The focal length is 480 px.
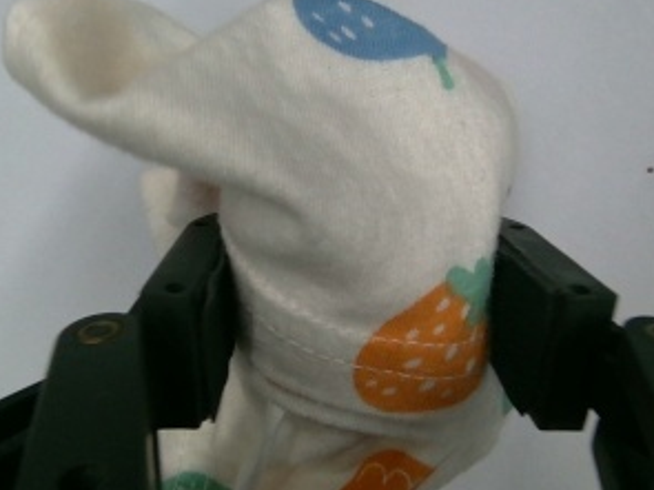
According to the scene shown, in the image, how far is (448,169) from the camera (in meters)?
0.079

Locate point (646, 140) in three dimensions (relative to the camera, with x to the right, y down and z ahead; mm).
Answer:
(97, -32, 146)

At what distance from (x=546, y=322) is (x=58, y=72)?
0.086 meters

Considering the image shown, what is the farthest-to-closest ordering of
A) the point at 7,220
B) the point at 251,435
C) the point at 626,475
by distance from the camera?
the point at 7,220, the point at 251,435, the point at 626,475

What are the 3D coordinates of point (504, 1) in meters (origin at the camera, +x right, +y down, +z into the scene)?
(0.057, -0.078, 0.154)

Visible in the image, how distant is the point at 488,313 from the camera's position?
8.9 centimetres

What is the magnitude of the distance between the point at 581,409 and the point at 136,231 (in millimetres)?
121

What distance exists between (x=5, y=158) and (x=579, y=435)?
187 mm

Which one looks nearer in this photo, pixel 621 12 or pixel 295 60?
pixel 295 60

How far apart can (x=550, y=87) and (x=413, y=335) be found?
11.0 cm

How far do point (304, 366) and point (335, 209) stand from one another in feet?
0.093

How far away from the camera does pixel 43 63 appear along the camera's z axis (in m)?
0.075

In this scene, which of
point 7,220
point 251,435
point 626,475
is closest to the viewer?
point 626,475

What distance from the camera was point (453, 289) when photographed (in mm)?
79

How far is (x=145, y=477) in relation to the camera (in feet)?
0.152

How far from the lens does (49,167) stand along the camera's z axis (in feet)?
0.476

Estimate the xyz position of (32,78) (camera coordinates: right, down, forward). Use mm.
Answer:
(-48, -27, 76)

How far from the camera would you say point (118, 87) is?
3.20 inches

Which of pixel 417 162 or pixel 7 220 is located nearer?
pixel 417 162

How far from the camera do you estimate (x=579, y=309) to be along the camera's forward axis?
71 mm

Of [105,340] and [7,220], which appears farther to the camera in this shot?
[7,220]

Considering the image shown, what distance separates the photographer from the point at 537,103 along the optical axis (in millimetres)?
148

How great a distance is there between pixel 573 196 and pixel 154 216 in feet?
0.391
